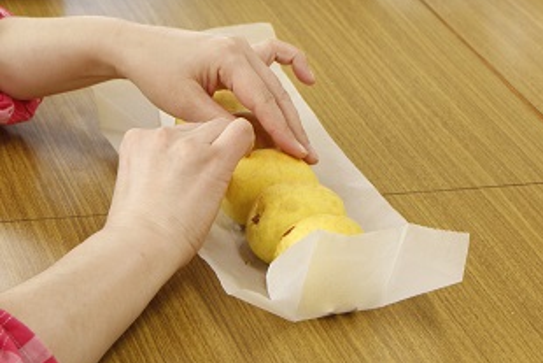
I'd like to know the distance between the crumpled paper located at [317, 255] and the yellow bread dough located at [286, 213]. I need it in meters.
approx 0.077 meters
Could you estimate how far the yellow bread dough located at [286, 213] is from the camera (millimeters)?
The depth is 1683 millimeters.
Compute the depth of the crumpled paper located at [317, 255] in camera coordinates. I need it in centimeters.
I'd say 161.3 centimeters.
